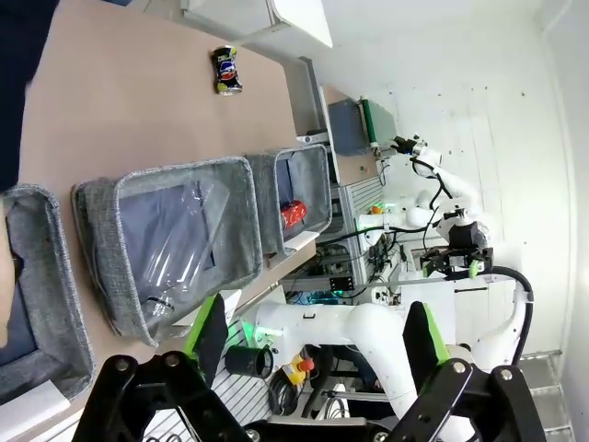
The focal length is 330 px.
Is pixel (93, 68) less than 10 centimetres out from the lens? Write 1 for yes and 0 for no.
0
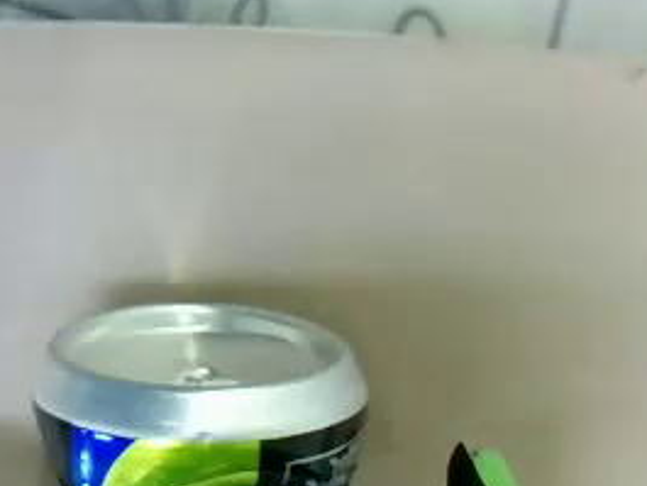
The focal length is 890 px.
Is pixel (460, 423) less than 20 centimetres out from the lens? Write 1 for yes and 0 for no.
1
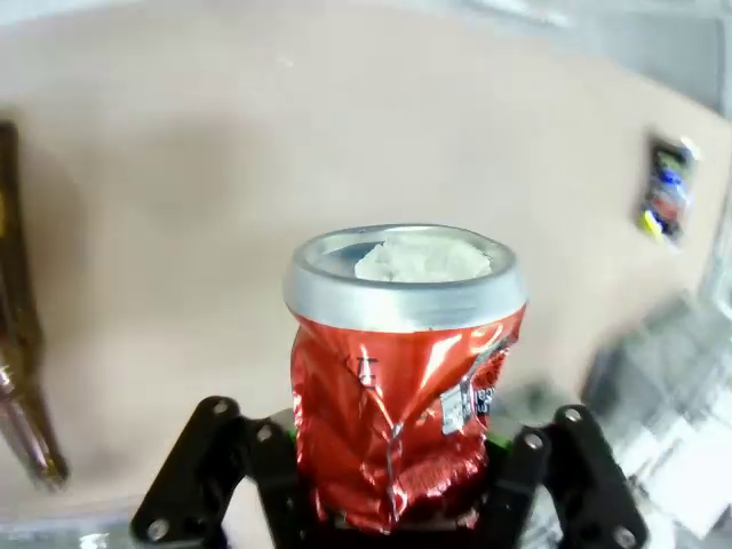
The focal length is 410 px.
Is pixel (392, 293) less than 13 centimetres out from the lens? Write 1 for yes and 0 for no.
1
